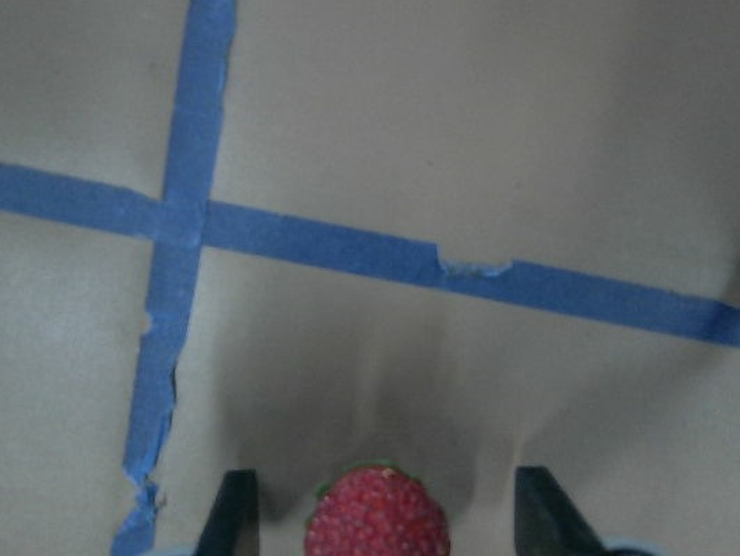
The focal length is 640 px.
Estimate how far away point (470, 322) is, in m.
0.140
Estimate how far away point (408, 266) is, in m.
0.137
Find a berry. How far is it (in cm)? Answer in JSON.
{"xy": [376, 542], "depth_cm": 12.6}
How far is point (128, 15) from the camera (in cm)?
12.2
